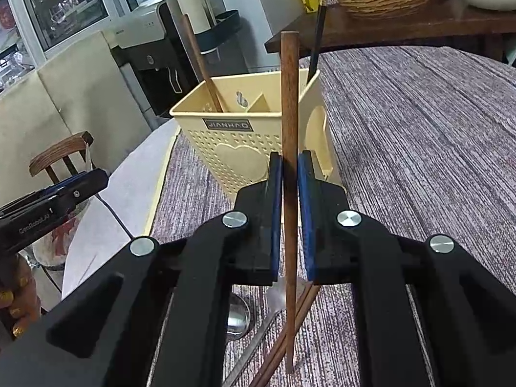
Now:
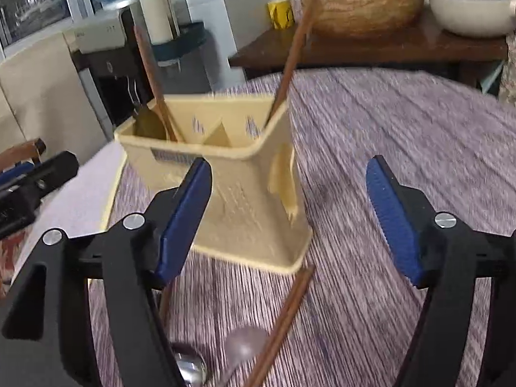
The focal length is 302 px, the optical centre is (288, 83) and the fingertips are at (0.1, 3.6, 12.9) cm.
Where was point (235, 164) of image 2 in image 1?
[276, 123]
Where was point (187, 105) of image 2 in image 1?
[232, 80]
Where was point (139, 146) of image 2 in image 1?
[193, 117]
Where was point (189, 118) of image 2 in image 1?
[233, 93]
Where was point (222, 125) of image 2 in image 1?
[263, 96]
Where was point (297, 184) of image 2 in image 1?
[331, 147]
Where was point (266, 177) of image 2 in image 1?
[303, 137]
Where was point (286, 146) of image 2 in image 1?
[318, 110]
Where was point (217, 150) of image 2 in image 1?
[260, 112]
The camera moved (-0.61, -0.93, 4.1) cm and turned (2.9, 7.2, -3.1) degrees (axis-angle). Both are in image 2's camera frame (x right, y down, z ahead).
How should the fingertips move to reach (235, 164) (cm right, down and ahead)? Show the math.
Match in image 1: (276, 123)
Lens distortion: too large to triangulate
Depth ≈ 17.7 cm
Right of the camera ≈ -3.2 cm
Down from the camera ≈ 4.9 cm
From the fingertips = (right, down, depth) − fingertips = (-3.2, 4.9, 17.7) − (0.1, 3.6, 12.9) = (-3.3, 1.3, 4.8) cm
Would the fingertips close on that exact spot? no
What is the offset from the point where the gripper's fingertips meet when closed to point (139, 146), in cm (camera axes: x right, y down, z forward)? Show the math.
Match in image 1: (193, 117)
Lens distortion: too large to triangulate
Depth ≈ 20.7 cm
Right of the camera ≈ -11.3 cm
Down from the camera ≈ 4.8 cm
From the fingertips = (right, down, depth) − fingertips = (-11.3, 4.8, 20.7) − (0.1, 3.6, 12.9) = (-11.4, 1.2, 7.8) cm
Would the fingertips close on that exact spot? no
